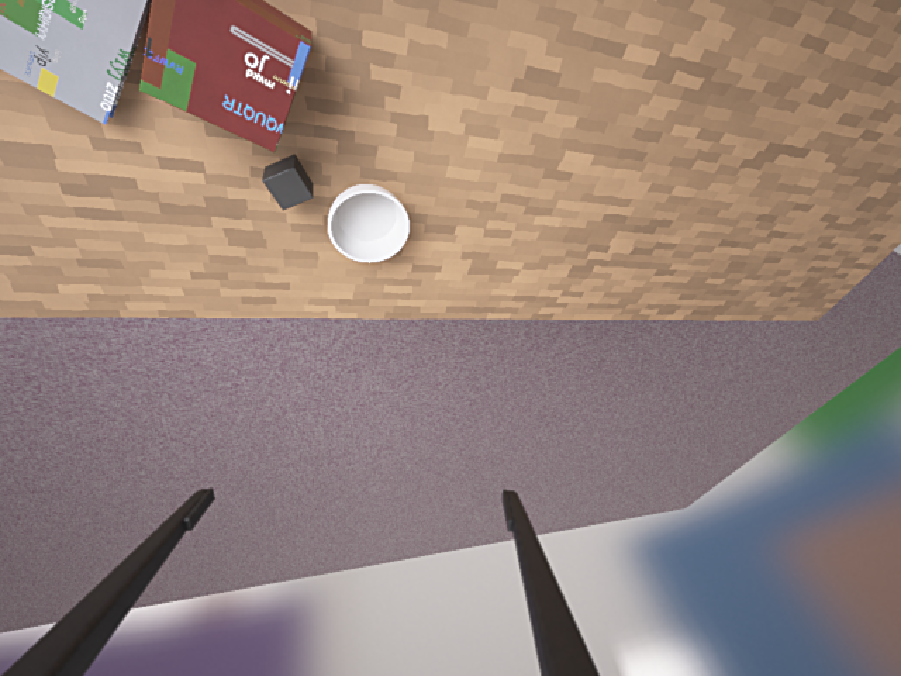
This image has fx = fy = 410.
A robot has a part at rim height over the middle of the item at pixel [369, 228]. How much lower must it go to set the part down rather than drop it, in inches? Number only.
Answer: 1.1
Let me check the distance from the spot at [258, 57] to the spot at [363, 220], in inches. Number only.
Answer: 6.9
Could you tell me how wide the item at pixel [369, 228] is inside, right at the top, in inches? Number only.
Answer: 3.0
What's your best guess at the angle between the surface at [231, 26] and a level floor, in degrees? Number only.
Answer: 0
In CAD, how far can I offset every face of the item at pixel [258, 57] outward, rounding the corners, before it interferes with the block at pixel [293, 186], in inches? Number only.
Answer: 0.9
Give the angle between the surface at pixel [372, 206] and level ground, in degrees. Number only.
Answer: 0
